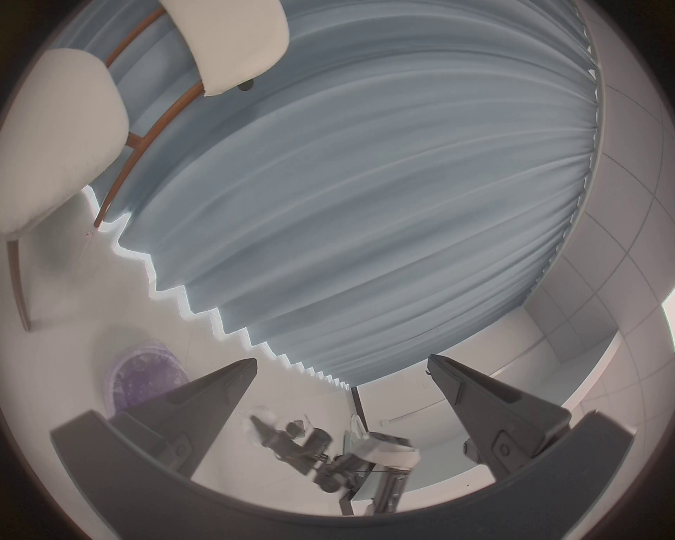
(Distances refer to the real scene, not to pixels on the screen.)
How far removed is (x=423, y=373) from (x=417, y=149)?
2630mm

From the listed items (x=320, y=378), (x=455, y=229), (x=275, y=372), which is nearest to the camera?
(x=455, y=229)

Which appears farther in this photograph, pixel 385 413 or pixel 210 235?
pixel 385 413

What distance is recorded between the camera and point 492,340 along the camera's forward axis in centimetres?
198.2

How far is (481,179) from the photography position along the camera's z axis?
0.50m

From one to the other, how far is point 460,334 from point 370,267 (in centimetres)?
184.2

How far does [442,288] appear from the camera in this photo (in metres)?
0.96

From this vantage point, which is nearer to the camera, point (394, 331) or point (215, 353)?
point (215, 353)

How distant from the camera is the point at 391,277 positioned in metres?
0.84

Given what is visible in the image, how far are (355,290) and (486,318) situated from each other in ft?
6.25

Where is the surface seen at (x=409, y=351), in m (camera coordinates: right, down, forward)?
(0.715, 0.794, 1.641)

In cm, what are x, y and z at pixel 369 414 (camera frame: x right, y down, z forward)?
(43.0, 194.7, 205.3)

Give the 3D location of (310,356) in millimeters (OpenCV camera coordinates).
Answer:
(-195, 611, 1220)

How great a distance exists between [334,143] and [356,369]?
1.82 metres

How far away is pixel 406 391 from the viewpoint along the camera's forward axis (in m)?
2.08

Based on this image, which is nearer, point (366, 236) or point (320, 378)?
point (366, 236)

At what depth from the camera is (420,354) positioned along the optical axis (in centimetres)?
187.9

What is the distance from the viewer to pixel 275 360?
110.9 cm

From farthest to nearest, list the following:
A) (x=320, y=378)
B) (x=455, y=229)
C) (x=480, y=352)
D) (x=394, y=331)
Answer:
(x=480, y=352) → (x=320, y=378) → (x=394, y=331) → (x=455, y=229)

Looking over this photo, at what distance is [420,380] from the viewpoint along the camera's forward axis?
2089 mm

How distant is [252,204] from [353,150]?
304 mm

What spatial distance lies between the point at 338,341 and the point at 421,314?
1.909ft

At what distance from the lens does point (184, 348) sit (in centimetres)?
54.6
